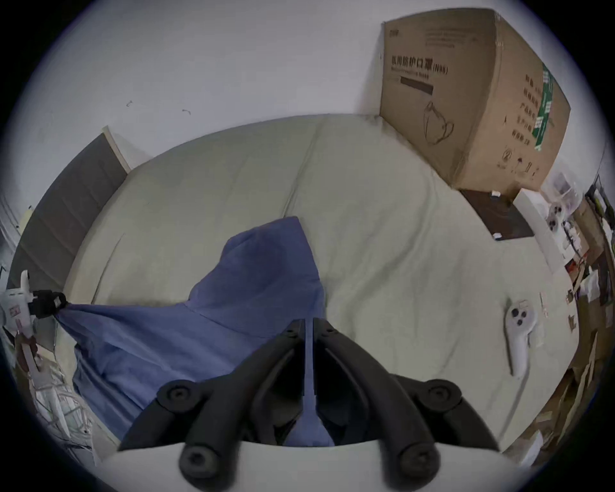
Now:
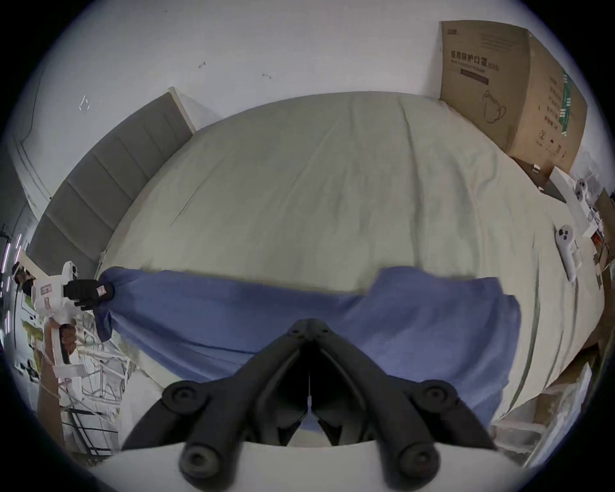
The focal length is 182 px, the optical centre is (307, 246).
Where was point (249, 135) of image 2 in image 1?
[152, 197]
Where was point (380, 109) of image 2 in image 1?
[285, 147]
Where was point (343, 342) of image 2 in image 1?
on the gripper
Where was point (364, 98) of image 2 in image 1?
[279, 130]
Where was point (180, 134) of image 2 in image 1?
[115, 177]
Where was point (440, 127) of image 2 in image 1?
[355, 165]
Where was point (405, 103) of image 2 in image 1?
[325, 129]
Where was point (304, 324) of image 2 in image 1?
on the gripper
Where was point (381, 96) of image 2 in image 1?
[302, 123]
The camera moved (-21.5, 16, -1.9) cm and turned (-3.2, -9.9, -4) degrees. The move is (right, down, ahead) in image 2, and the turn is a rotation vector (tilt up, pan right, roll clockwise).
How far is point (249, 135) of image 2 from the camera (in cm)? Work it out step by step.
Match in image 1: (152, 197)
Lens distortion: too large to triangulate
Estimated depth ≈ 52.3 cm
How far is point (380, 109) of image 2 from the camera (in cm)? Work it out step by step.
Match in image 1: (285, 147)
Lens distortion: too large to triangulate
Estimated depth ≈ 48.1 cm
